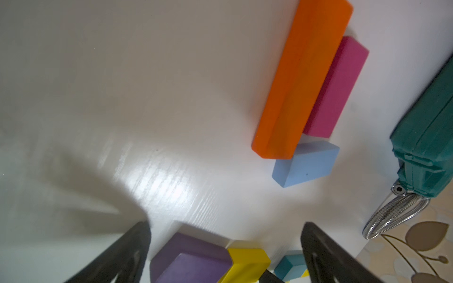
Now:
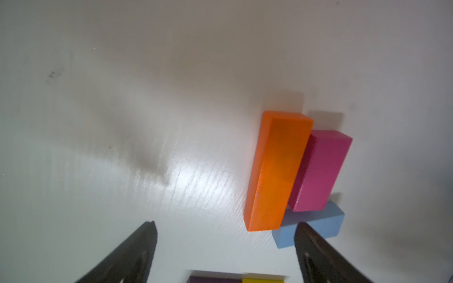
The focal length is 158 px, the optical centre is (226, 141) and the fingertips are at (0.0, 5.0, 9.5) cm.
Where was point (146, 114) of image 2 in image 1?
out of view
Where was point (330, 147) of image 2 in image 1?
[353, 57]
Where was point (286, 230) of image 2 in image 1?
[297, 160]
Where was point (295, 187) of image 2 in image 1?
[315, 104]
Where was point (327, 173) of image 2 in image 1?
[342, 92]
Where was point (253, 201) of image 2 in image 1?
[273, 120]
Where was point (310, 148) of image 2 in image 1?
[338, 55]
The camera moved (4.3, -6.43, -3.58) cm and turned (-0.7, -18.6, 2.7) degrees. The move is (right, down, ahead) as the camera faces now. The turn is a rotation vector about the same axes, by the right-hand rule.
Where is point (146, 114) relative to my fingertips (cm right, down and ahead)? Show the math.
Same point in image 1: out of view, so can't triangulate
Depth by eye ≈ 9.4 cm
Right of the camera = (x - centre x) * depth / focal length = (146 - 226) * 9.4 / 158 = -4.8 cm
Down from the camera = (y - centre y) * depth / focal length = (114 - 141) * 9.4 / 158 = -1.6 cm
Offset = (right, down, depth) - fingertips = (-4.8, -1.6, 9.4) - (0.0, 5.0, 9.5) = (-4.8, -6.6, -0.1) cm
Would the fingertips close on that exact spot? no
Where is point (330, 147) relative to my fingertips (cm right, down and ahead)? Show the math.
Same point in image 1: (353, 57)
Lens distortion: small
Corrected for the turn = (353, 57) rotated by (0.7, 18.6, -2.7) degrees = (468, 7)
Disparity in y = 7 - 147 = -140 px
Pixels from centre = 7 - 141 = -134 px
Depth = (focal length * move down - pixels from centre * move ahead) / disparity = (158 * (-6.43) - (-134) * (-3.58)) / (-140) = (-1015.94 - 479.72) / (-140) = -1495.66 / (-140) = 10.7 cm
Right of the camera = (x - centre x) * depth / focal length = (330 - 226) * 10.7 / 158 = 7.0 cm
Down from the camera = (y - centre y) * depth / focal length = (147 - 141) * 10.7 / 158 = 0.4 cm
Offset = (right, down, depth) - fingertips = (7.0, 0.4, 10.7) - (0.0, 5.0, 9.5) = (7.0, -4.6, 1.2) cm
Would the fingertips close on that exact spot? no
